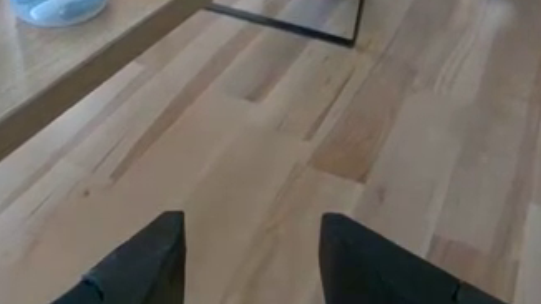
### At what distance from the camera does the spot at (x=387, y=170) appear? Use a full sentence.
The camera sees the spot at (x=387, y=170) at a depth of 0.345 m.

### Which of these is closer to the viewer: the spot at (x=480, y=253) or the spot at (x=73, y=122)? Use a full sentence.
Between the spot at (x=480, y=253) and the spot at (x=73, y=122), the one closer to the camera is the spot at (x=480, y=253).

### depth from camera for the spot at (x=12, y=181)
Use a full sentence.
The distance between the camera and the spot at (x=12, y=181) comes out to 0.319 m.

